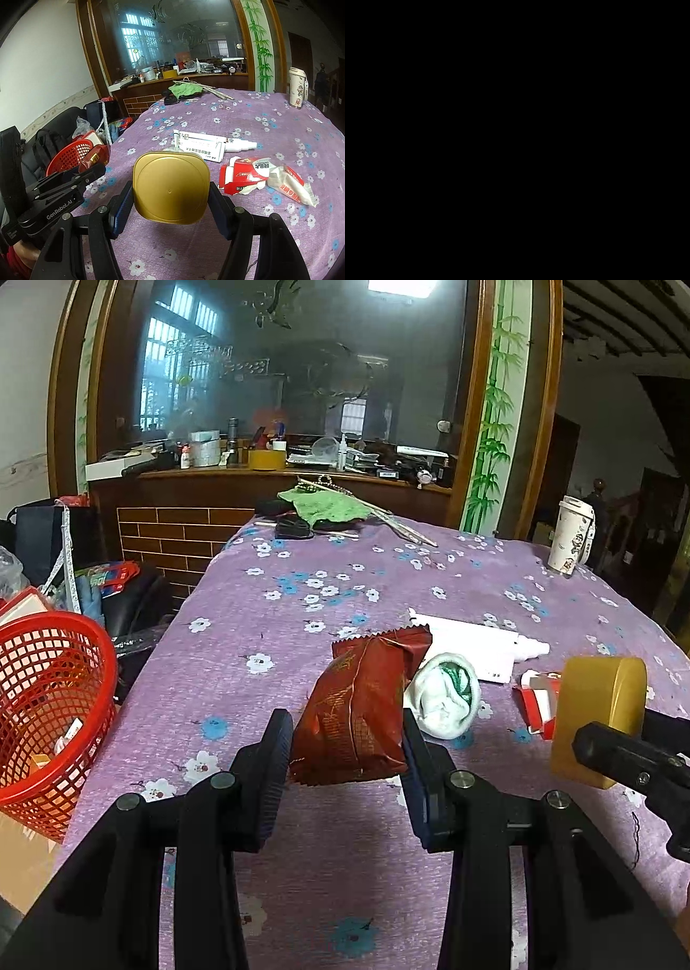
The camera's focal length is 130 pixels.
3D distance between the gold tin lid at pixel [171, 187] and the tube at pixel [237, 145]:
8.2 inches.
the gold tin lid at pixel [171, 187] camera depth:
3.9 inches.
distance the surface at [149, 140] to the surface at [126, 115]:
41.2 inches.
depth to the surface at [126, 115]:
50.9 inches.
measured depth of the surface at [217, 138]:
9.7 inches.
